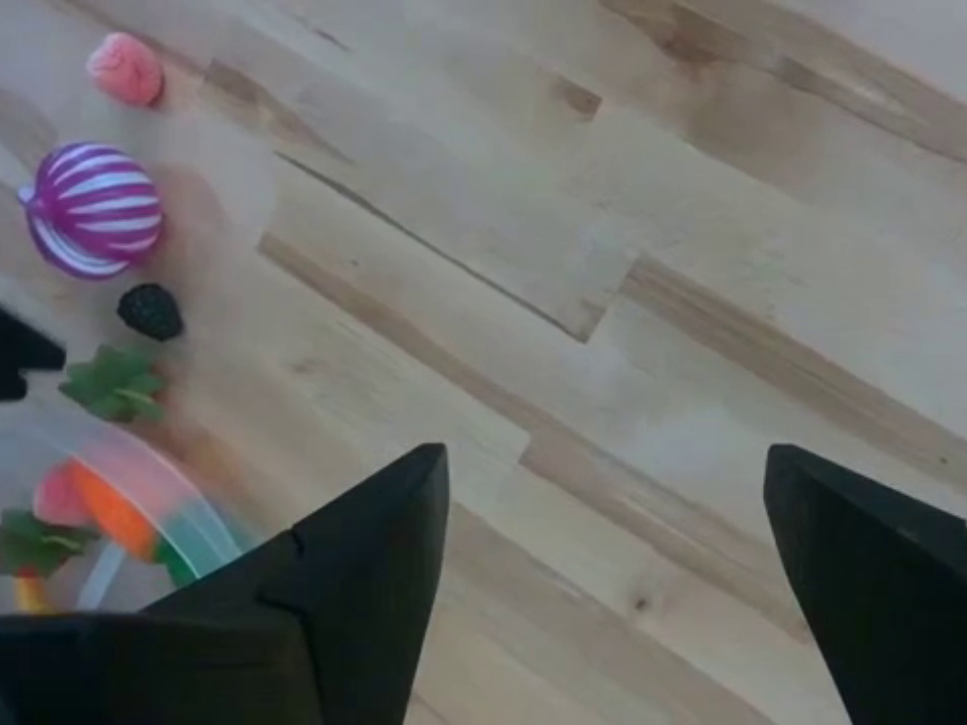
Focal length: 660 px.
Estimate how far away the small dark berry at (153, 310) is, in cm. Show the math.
Actual span ~ 3.0 cm
Edges: (123, 295), (184, 326)
Apparent span = sqrt((184 - 123)**2 + (326 - 295)**2) = 68 px
Distance from the camera = focal length * actual span / apparent span = 660 * 3.0 / 68 = 29.1 cm
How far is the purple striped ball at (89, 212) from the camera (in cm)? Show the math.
Actual span ~ 5.6 cm
Edges: (44, 258), (138, 164)
Apparent span = sqrt((138 - 44)**2 + (258 - 164)**2) = 133 px
Distance from the camera = focal length * actual span / apparent span = 660 * 5.6 / 133 = 27.8 cm
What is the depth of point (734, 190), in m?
0.250
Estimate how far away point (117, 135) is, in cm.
31.7
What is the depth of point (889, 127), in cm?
23.6
